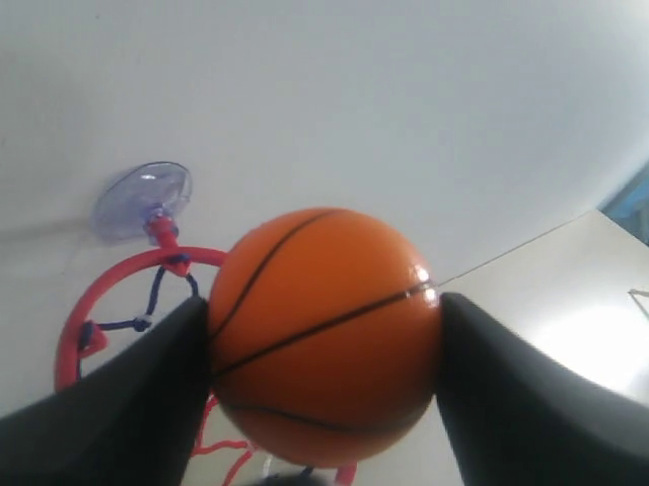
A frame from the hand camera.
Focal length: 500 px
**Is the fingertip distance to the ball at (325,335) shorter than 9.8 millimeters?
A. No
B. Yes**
A. No

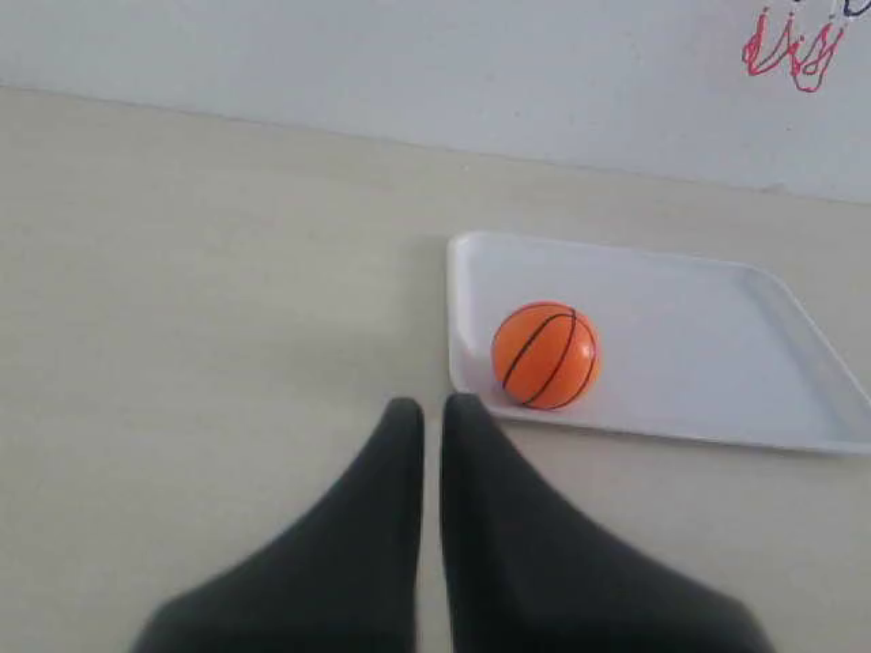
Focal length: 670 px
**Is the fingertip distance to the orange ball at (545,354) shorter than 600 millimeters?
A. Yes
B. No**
A. Yes

